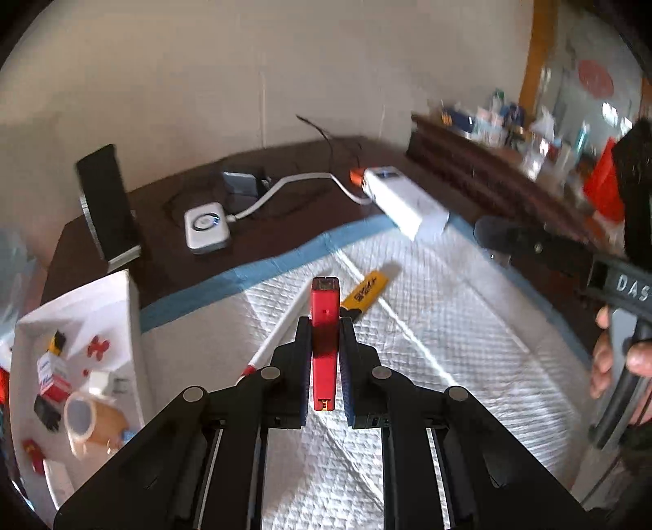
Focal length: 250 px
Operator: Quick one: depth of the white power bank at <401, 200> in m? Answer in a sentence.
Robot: The z-distance from the camera to the white power bank at <401, 200> is 0.343 m.
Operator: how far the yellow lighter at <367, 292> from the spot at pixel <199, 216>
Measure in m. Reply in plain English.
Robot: Straight-line distance, the yellow lighter at <367, 292> to the spot at pixel <199, 216>: 0.258 m.
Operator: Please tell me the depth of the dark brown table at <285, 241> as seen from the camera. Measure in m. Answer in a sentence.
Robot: From where the picture was taken, the dark brown table at <285, 241> is about 0.329 m away.
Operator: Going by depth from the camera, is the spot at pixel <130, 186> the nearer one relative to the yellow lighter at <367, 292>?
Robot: no
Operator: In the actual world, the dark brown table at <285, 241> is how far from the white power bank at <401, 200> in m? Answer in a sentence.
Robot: The actual distance between the dark brown table at <285, 241> and the white power bank at <401, 200> is close to 0.175 m.
